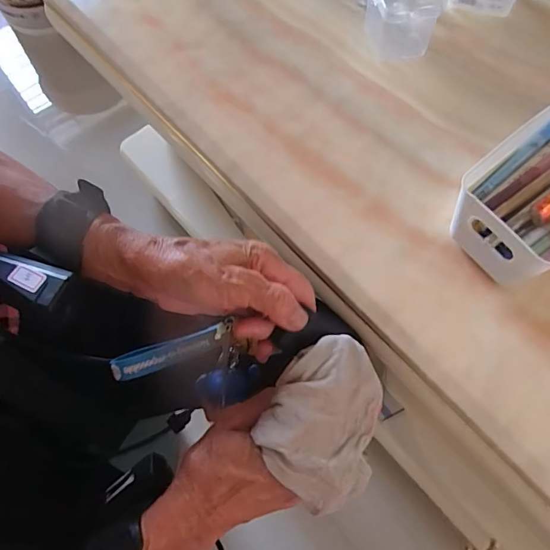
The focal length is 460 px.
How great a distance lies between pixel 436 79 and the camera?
0.520 metres

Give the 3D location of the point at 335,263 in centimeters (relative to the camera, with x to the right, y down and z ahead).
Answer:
(5.9, -1.1, 44.6)

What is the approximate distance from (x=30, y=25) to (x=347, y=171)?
1.158m

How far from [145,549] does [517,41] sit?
0.640 meters

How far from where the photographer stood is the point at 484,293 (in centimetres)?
41.6

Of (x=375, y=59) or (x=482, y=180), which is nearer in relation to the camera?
(x=482, y=180)

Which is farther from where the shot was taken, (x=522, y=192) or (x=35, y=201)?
(x=522, y=192)

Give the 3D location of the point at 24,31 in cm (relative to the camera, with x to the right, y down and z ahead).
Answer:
(-66.8, -64.9, 122.6)

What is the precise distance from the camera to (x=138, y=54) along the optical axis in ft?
1.815

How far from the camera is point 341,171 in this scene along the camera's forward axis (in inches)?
18.84

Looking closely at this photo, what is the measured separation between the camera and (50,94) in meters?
1.411

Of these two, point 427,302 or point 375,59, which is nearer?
point 427,302

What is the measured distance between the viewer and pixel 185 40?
56.3 centimetres

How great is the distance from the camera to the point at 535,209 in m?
0.381

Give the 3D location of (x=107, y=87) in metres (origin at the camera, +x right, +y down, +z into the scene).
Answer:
(-0.461, -0.516, 1.261)

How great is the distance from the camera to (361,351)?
0.320 metres

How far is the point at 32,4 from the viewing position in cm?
113.1

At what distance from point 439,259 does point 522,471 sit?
0.189 meters

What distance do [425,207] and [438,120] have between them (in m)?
0.113

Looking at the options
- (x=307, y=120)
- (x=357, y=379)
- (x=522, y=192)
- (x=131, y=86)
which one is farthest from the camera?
(x=131, y=86)

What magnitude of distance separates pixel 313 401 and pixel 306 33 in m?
0.465

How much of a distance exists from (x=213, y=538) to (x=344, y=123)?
16.25 inches

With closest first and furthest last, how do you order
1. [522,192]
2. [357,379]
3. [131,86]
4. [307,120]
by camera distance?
[357,379] < [522,192] < [307,120] < [131,86]
